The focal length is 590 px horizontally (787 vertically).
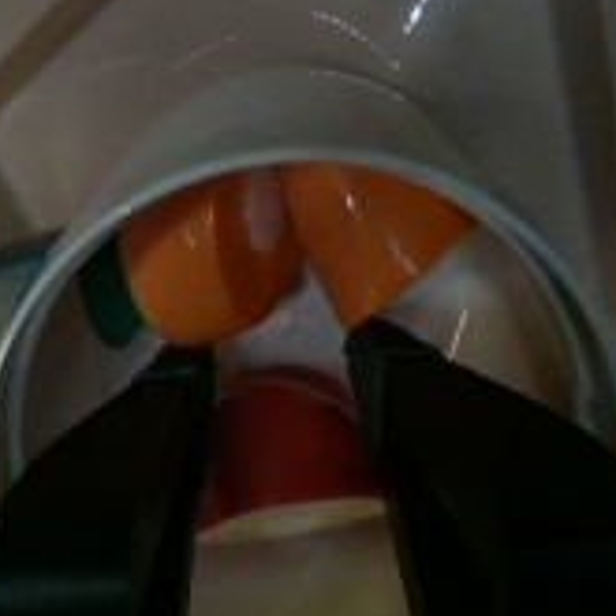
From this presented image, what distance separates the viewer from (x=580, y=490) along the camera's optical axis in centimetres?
7.8

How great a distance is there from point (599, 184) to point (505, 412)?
0.271 feet

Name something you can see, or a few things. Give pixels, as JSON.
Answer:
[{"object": "pale grey round pot", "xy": [5, 326]}]

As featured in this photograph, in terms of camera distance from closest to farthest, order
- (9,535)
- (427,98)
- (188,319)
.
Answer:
(9,535) → (188,319) → (427,98)

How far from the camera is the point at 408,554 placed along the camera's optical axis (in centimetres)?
11.4

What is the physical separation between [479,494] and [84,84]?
0.362 ft

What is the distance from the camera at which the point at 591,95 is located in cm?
14.7

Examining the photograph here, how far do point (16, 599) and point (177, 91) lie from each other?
9.6cm

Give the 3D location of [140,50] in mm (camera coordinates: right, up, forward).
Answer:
(-40, 46, 134)

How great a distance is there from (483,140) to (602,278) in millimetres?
48

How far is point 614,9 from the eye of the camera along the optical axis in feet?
0.451

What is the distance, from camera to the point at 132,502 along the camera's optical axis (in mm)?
75

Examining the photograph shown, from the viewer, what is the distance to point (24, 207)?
14.3 centimetres

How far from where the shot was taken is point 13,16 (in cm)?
12.4

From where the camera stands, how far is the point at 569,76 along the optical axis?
0.479ft

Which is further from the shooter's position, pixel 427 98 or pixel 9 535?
pixel 427 98

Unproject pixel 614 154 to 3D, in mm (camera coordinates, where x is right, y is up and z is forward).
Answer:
(76, 29, 152)

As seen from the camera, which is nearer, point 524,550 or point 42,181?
point 524,550
